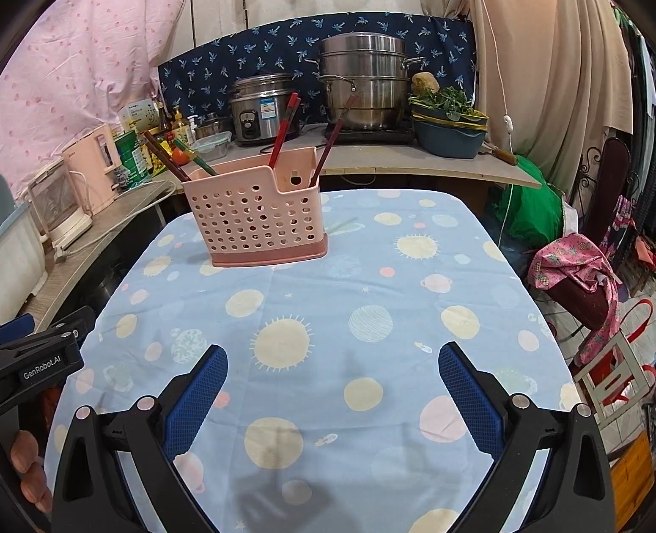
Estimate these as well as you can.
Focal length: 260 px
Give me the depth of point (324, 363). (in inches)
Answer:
Depth: 9.6 in.
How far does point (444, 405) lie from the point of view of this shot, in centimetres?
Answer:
It's roughly 19.3 cm from the lens.
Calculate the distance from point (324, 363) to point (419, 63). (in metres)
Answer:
About 1.150 m apart.
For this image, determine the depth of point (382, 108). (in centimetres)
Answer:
66.2 cm or so.
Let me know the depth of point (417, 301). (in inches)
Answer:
The camera is 11.5 in from point (417, 301).
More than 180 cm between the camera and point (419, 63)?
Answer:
no
